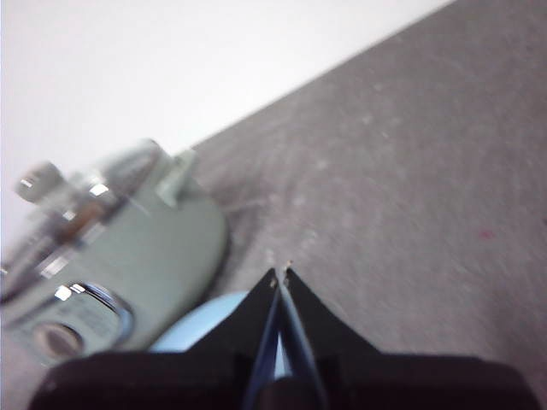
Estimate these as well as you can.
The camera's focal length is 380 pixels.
Which sits closer to the camera, the surface at [465, 342] or the surface at [404, 56], in this frame?
=> surface at [465, 342]
How far apart are the surface at [514, 128] and the surface at [465, 342] in real space, point to point? In inches, please. Digits only.
=> 8.1
How far from the camera would you say the surface at [514, 128] is? In inches, please. Digits only.
=> 13.2
